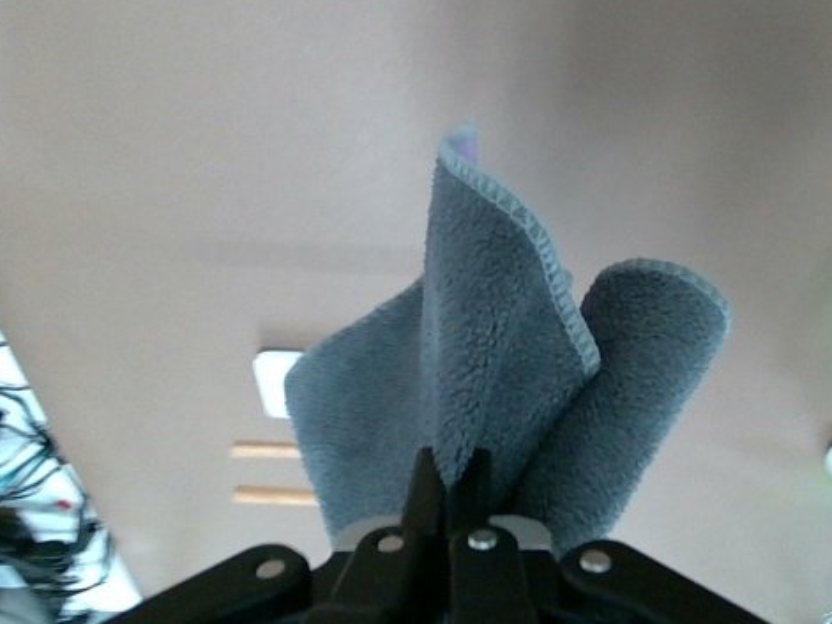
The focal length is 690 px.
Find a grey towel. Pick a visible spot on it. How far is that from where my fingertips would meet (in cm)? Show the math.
Where the fingertips would meet: at (455, 481), depth ≈ 16.4 cm
Grey towel: at (483, 357), depth ≈ 15.0 cm
Forward = object depth - fingertip depth = 15.0 - 16.4 = -1.4 cm
Right of the fingertips ≈ 0.7 cm
Down from the fingertips ≈ -3.2 cm
Straight-line distance = sqrt(forward^2 + right^2 + down^2) = sqrt((-1.4)^2 + 0.7^2 + (-3.2)^2) = 3.6 cm
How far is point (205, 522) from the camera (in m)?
0.936
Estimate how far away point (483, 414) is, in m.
0.149
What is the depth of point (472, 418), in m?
0.147
